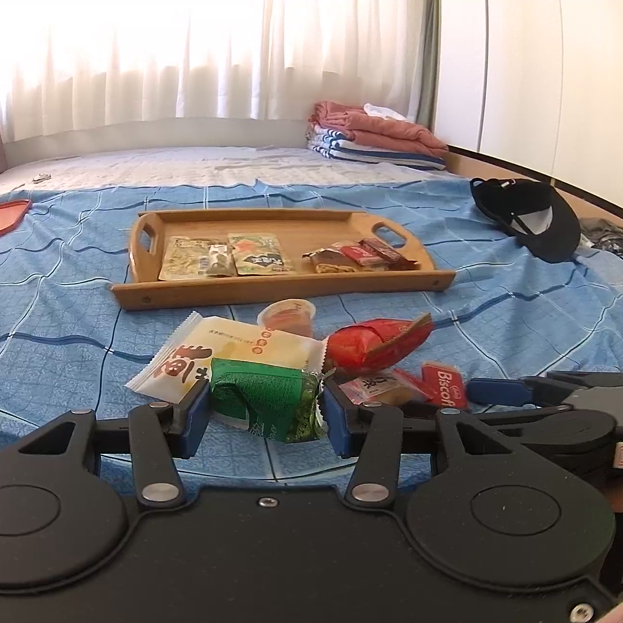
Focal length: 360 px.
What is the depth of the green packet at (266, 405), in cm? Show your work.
Real size ≈ 3.0 cm
Endpoints: (263, 436), (272, 365)
Size in the image = sqrt((272 - 263)^2 + (436 - 365)^2) = 72 px
Distance from the camera = focal length * real size / size in the image = 360 * 3.0 / 72 = 15.0 cm
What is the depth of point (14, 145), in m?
1.296
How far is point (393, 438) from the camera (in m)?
0.080
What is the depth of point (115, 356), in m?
0.256
